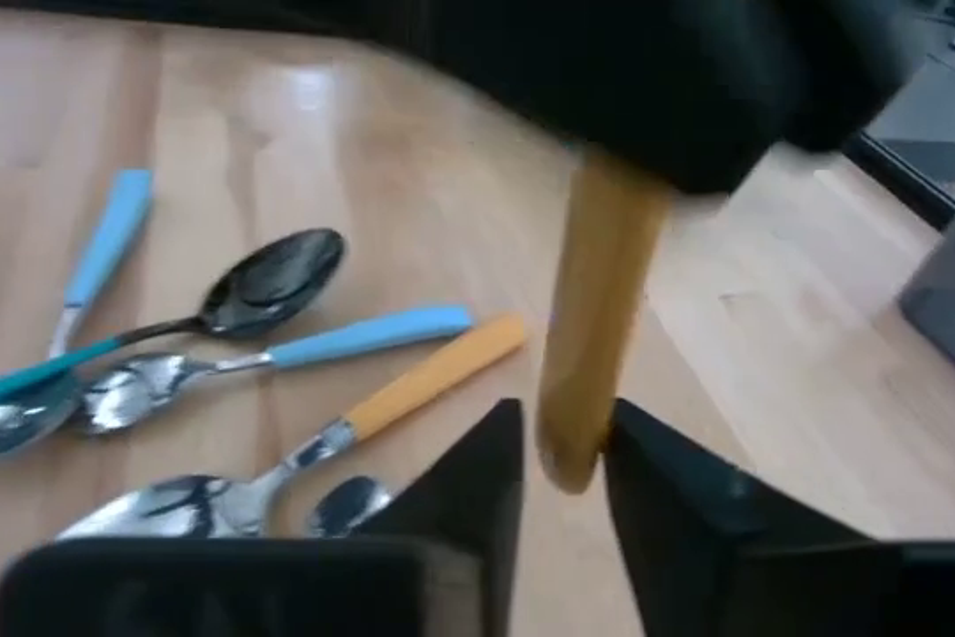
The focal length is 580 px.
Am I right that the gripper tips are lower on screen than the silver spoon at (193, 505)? No.
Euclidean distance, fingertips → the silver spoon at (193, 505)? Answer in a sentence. The distance from the fingertips to the silver spoon at (193, 505) is 4.9 inches.
